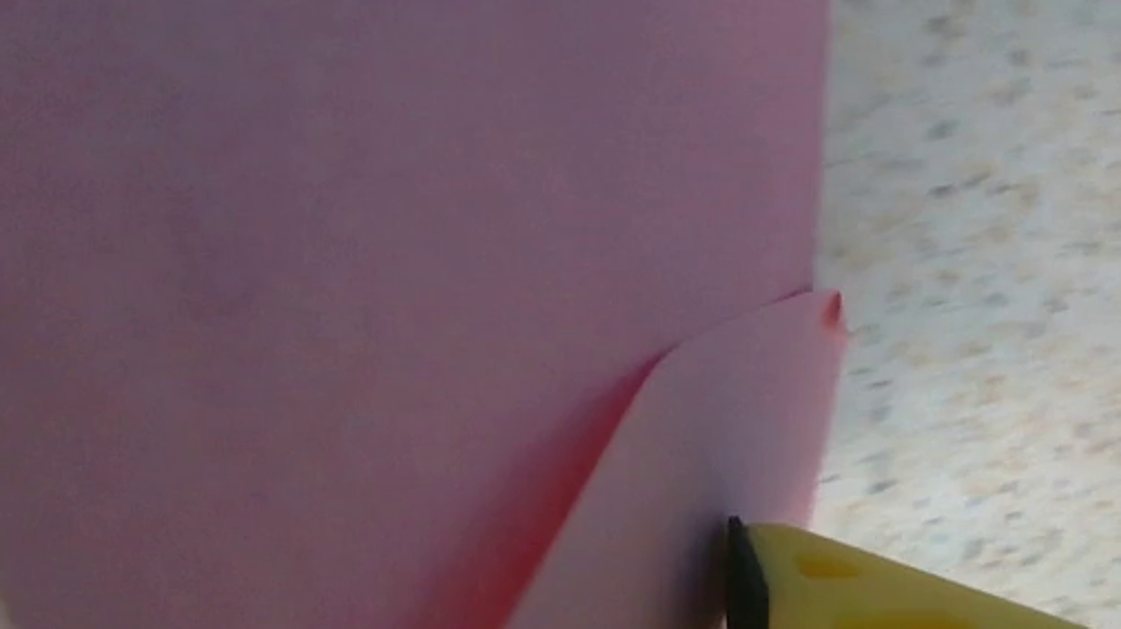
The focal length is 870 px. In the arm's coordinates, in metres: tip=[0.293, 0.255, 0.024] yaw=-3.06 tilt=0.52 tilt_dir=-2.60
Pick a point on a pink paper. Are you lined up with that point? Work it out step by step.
Pink paper: at (625, 557)
Spot straight below the gripper: (658, 543)
Offset right in the image ≈ -0.004 m
Offset up in the image ≈ 0.000 m
Image right, in the arm's axes = (cos(yaw), sin(yaw)) = (cos(-3.06), sin(-3.06)) = (-0.997, -0.082)
Image up, in the arm's axes = (-sin(yaw), cos(yaw)) = (0.082, -0.997)
Move = offset right × image right + offset up × image up = -0.004 × (-0.997, -0.082) + 0.000 × (0.082, -0.997) = (0.004, 0.000) m
New position = tip + move = (0.293, 0.255) + (0.004, 0.000) = (0.297, 0.255) m
Distance to move = √(0.004² + 0.000²) = 0.004 m
Lined up (within 0.02 m)? 0.004 < 0.02, so yes
